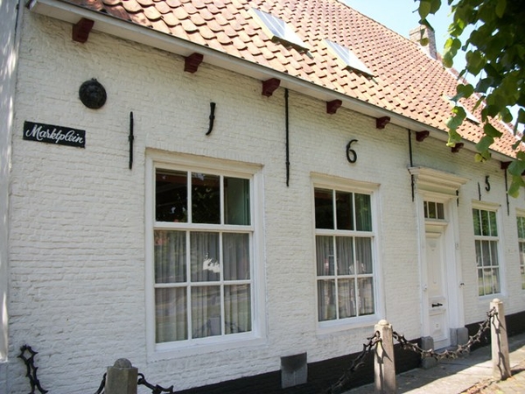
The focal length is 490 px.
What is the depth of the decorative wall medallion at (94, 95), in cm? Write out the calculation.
Edge pixels: (92, 78), (92, 109)
Real size ≈ 28.3 cm
Size in pixels = 109 - 78 = 31 px
Depth = focal length × real size / size in pixels = 490 × 28.3 / 31 = 447.3 cm
